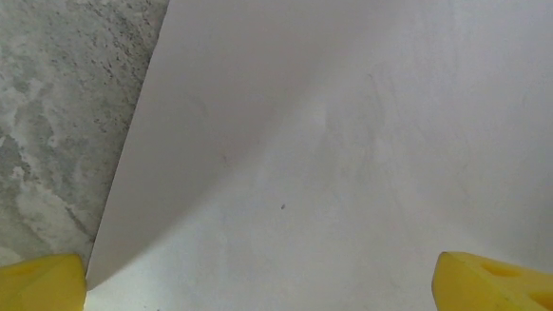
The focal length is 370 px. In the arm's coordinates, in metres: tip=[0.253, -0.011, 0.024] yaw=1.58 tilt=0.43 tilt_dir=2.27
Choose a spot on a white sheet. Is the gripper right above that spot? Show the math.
White sheet: pixel (342, 122)
Where the gripper would land: (241, 247)
Error right in the image ≈ 0.030 m
Error up in the image ≈ 0.035 m
Image right, in the arm's axes = (cos(yaw), sin(yaw)) = (cos(1.58), sin(1.58)) = (-0.009, 1.000)
Image up, in the arm's axes = (-sin(yaw), cos(yaw)) = (-1.000, -0.009)
Move = error right · image right + error up · image up = 0.030 · (-0.009, 1.000) + 0.035 · (-1.000, -0.009) = (-0.035, 0.030) m
Target = tip + move = (0.253, -0.011) + (-0.035, 0.030) = (0.218, 0.019) m
Length of the move = √((-0.035)² + 0.030²) = 0.046 m
Lined up (within 0.02 m)? 0.046 ≥ 0.02, so no
